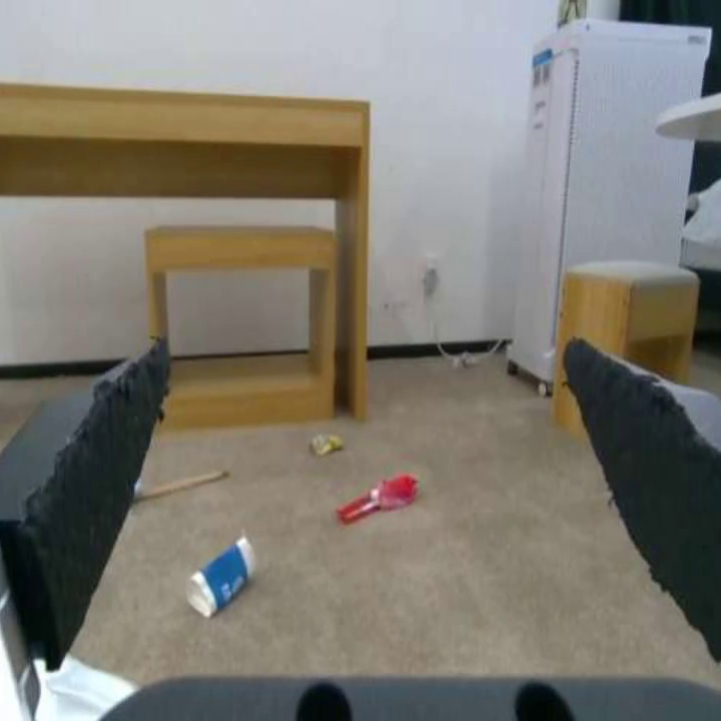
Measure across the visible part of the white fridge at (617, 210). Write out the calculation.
True size ≈ 59.2 cm
Edges: (525, 202), (683, 216)
Size in pixels = sqrt((683 - 525)^2 + (216 - 202)^2) = 159 px
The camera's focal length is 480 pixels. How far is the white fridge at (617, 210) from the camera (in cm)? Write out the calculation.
Depth = focal length * true size / size in pixels = 480 * 59.2 / 159 = 178.7 cm
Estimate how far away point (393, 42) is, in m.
2.117
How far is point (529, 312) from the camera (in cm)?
198.4
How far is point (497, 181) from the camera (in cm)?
231.0
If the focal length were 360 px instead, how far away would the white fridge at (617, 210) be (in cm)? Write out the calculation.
Depth = focal length * true size / size in pixels = 360 * 59.2 / 159 = 134.0 cm
